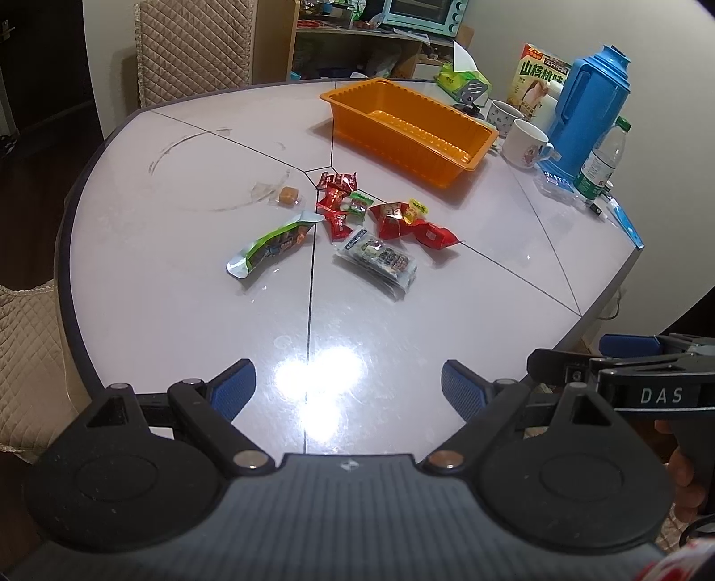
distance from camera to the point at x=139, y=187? about 15.4 inches
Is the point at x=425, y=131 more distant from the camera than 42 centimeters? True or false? true
